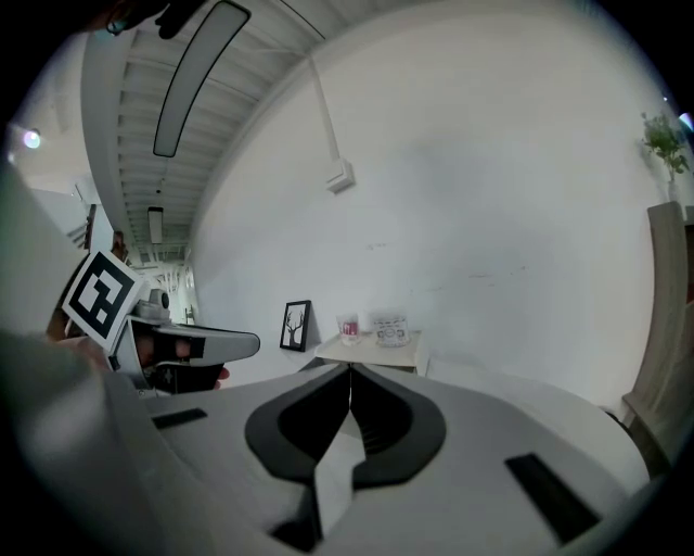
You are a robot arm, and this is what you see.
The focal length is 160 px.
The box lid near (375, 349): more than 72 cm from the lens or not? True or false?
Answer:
False
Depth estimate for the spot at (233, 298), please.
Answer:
110.4 cm
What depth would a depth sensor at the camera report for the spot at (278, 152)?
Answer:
68.4 cm
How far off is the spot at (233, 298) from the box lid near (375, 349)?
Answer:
121.2 cm
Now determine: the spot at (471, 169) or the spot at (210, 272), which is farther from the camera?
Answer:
The spot at (210, 272)
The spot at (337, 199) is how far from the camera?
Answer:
52.3 cm
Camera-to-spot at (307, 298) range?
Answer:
64.8 cm
